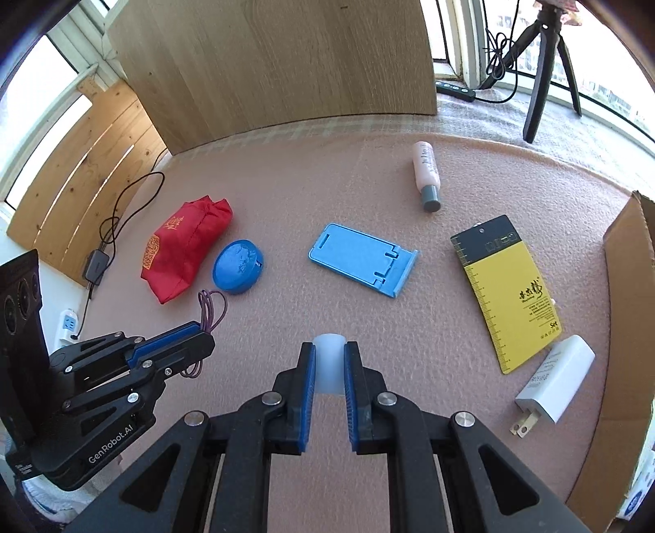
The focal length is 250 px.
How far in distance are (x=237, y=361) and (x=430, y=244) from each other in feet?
0.57

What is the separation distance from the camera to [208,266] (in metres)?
0.24

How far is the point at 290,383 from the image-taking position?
8.9 cm

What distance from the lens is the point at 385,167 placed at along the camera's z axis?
0.714ft

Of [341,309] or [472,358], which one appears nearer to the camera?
[472,358]

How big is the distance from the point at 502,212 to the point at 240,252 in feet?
0.74

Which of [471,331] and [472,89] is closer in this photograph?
[471,331]

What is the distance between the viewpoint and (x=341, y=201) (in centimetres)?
21.6

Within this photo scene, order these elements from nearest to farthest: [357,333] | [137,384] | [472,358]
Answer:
[137,384] < [472,358] < [357,333]

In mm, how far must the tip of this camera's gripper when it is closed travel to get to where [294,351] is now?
53

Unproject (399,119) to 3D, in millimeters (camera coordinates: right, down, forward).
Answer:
(84, -197, 247)

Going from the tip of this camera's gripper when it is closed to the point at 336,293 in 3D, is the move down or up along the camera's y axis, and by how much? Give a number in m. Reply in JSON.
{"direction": "up", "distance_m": 0.030}

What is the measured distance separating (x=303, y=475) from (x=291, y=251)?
176mm

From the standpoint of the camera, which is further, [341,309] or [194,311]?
[194,311]

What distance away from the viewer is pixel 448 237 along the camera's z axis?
0.17 meters

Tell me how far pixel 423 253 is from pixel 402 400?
122mm

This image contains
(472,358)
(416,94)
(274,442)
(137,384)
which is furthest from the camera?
(416,94)

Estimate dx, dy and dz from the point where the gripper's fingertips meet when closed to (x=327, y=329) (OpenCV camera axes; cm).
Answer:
(-0.2, -0.6, 4.5)

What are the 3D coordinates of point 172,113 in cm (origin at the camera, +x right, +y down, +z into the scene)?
(-30.9, -33.8, 34.1)

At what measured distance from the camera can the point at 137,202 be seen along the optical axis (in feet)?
1.38

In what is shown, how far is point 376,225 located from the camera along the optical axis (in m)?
0.19

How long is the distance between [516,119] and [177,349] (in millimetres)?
411

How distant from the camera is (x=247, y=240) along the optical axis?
0.23 m

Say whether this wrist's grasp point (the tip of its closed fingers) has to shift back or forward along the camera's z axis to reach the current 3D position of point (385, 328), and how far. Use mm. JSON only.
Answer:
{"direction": "forward", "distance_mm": 31}

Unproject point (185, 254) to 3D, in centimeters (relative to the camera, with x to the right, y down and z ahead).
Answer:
(-13.8, -2.9, 21.4)

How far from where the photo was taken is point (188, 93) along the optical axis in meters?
0.30

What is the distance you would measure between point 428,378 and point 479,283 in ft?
0.23
